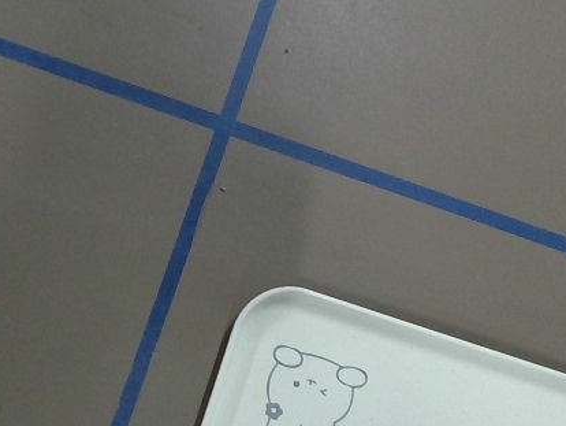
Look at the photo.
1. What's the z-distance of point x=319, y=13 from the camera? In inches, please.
16 inches
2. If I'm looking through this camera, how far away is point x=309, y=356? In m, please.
0.38 meters
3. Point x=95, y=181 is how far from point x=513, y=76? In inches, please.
11 inches
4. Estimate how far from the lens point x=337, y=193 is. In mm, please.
397 millimeters
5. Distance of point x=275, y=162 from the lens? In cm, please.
39 centimeters
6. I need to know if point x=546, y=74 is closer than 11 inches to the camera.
no
